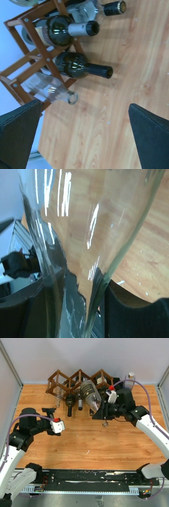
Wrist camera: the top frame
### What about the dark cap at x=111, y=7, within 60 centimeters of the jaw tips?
Yes.

